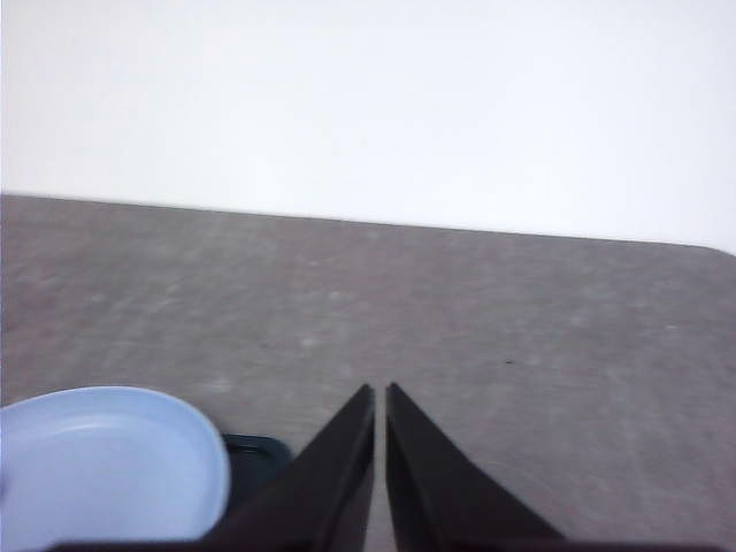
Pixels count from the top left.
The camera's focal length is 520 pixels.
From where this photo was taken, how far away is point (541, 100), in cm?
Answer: 64.3 cm.
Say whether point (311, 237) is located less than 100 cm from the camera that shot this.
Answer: Yes.
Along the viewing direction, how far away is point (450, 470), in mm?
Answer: 82 mm.
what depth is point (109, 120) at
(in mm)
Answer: 658 mm.
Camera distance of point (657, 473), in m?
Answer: 0.385 m.
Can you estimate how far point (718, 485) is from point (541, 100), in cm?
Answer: 45.6 cm.
